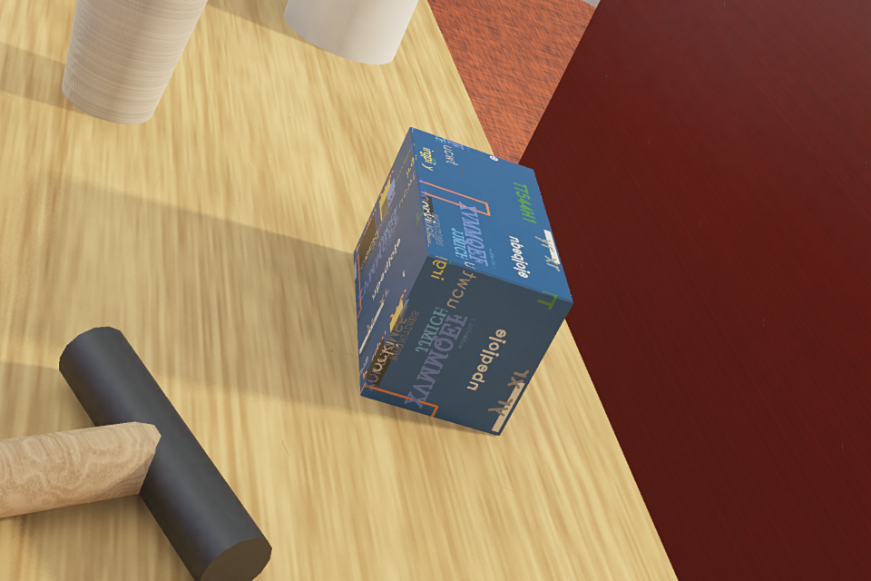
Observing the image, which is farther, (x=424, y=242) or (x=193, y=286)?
(x=193, y=286)

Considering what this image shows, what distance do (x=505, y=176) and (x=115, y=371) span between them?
0.23 m

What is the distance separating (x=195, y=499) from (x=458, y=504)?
0.13 m

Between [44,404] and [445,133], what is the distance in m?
0.41

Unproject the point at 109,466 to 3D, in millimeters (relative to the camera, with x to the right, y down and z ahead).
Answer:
(-107, 58, 441)

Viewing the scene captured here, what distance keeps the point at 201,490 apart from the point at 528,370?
17.5 centimetres

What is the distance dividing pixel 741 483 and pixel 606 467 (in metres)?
0.56

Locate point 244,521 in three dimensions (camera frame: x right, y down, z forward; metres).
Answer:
(-0.062, 0.075, 0.438)

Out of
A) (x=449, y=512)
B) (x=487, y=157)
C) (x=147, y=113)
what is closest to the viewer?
(x=449, y=512)

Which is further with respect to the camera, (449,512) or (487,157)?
(487,157)

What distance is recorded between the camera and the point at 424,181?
590mm

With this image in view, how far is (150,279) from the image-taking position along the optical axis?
57.9cm

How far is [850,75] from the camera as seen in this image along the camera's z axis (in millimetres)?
1121

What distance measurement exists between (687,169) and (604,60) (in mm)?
279

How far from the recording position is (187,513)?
0.44 metres

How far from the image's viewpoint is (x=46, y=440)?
1.421ft

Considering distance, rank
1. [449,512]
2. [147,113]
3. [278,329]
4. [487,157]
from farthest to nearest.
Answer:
[147,113] > [487,157] > [278,329] > [449,512]

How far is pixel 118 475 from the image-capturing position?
44.4cm

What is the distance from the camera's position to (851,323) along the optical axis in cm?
104.5

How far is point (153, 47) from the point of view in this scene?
0.66 meters

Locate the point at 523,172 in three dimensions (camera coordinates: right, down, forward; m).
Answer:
(0.042, -0.057, 0.644)

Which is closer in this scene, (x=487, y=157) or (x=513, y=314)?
(x=513, y=314)

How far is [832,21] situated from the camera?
45.81 inches
